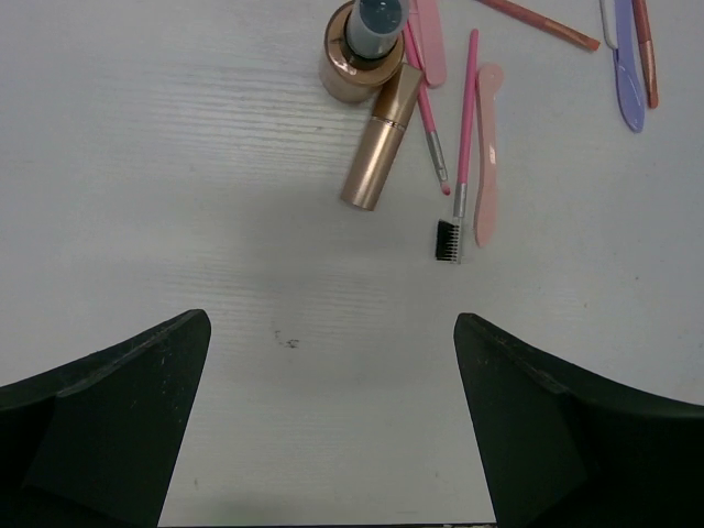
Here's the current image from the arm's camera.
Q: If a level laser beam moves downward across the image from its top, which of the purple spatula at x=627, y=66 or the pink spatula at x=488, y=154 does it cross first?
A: The purple spatula.
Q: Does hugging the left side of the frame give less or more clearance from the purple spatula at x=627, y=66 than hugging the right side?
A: More.
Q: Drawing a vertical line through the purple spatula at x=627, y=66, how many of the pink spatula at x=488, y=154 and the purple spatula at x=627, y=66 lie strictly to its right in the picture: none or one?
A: None.
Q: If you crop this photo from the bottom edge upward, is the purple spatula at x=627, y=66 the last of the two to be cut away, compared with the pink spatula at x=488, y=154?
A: Yes.
